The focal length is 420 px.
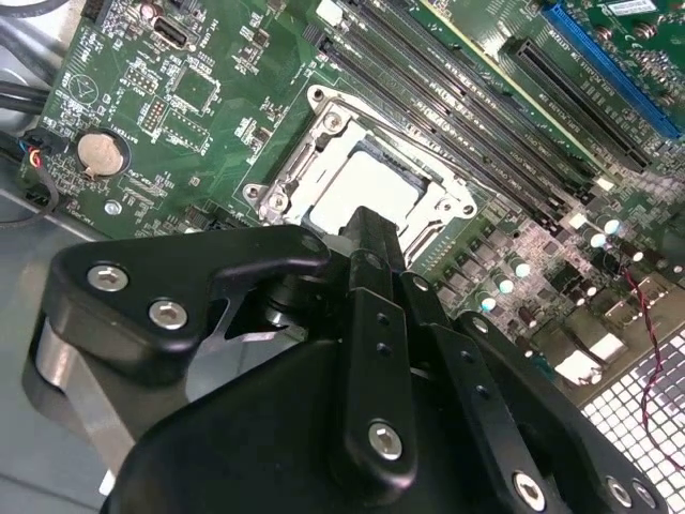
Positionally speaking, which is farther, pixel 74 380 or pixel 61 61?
pixel 61 61

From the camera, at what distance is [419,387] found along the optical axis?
0.088 meters

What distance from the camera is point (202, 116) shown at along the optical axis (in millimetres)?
195

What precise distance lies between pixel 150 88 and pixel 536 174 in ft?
0.621

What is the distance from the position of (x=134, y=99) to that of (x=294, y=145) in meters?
0.075

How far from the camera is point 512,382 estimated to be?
0.101 metres

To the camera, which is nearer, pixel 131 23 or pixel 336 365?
pixel 336 365

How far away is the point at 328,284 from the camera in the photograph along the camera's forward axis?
11.2 centimetres

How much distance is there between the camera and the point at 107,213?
21.4 cm

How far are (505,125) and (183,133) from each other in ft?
0.498

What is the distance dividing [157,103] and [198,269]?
0.141m

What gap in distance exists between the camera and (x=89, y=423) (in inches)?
2.68

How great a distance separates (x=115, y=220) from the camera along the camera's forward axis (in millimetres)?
215

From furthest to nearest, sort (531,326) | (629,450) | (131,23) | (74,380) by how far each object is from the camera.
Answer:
(531,326)
(629,450)
(131,23)
(74,380)

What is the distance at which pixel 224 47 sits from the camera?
0.599ft

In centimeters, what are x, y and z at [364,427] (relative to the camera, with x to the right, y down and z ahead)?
(0.4, 2.6, 6.3)

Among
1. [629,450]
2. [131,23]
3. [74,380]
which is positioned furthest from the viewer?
[629,450]

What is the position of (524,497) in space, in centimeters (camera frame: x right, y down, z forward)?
(2.7, 3.6, 6.2)

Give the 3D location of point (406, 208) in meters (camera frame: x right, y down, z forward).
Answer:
(0.032, -0.023, 0.211)

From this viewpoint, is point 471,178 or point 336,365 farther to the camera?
point 471,178

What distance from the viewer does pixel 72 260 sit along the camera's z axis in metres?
0.070

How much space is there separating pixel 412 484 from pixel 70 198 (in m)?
0.215
